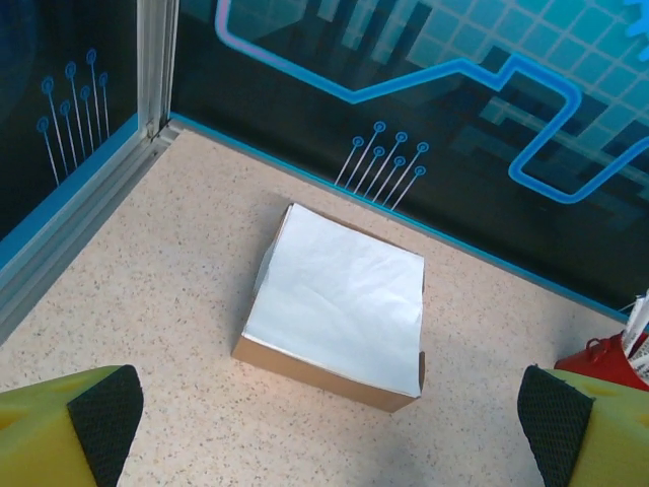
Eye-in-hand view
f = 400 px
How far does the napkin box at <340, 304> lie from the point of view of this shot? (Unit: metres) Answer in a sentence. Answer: In this image, the depth of the napkin box at <340, 304> is roughly 0.460 m.
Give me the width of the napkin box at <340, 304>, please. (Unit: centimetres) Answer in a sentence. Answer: The true width of the napkin box at <340, 304> is 20.9 cm.
